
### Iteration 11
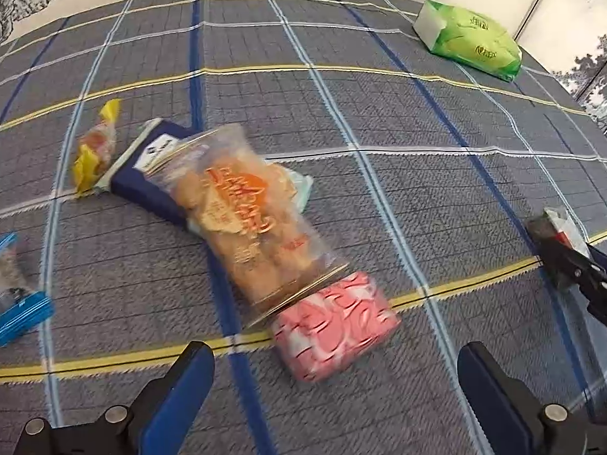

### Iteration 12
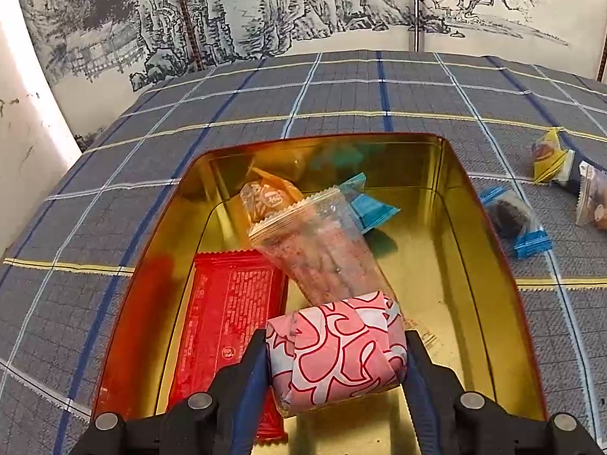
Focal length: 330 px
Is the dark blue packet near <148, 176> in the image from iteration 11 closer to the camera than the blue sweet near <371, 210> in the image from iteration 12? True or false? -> true
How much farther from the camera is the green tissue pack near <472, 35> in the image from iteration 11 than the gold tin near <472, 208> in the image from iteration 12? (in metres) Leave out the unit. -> 0.149
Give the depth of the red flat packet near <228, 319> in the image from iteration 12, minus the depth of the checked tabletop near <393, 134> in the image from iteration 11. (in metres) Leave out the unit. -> -0.074
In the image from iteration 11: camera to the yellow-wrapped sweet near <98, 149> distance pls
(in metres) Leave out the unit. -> 0.141
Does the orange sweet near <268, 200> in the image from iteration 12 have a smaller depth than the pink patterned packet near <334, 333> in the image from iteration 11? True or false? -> false
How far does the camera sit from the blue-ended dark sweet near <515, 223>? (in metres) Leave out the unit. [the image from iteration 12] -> 0.192
